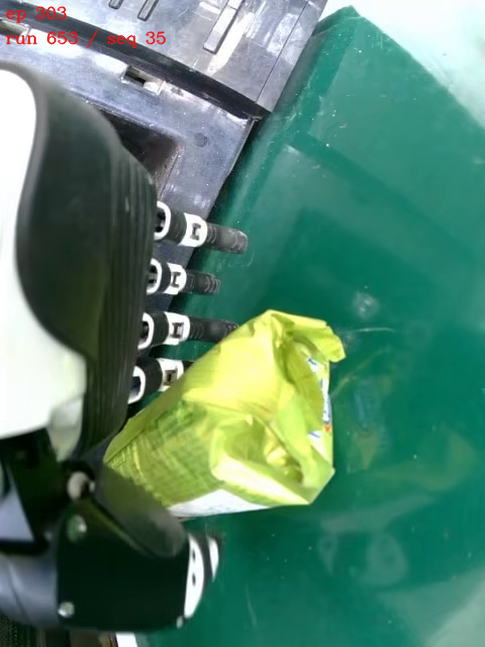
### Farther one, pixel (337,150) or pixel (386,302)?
Pixel (337,150).

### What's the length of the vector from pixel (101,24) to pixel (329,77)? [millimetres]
127 mm.

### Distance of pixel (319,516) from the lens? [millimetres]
100 mm.

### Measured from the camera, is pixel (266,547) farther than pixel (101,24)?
No.

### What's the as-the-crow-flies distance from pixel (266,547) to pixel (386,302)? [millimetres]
94 mm.

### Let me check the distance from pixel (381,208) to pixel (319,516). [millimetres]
101 mm.

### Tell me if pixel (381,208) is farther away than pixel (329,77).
No.

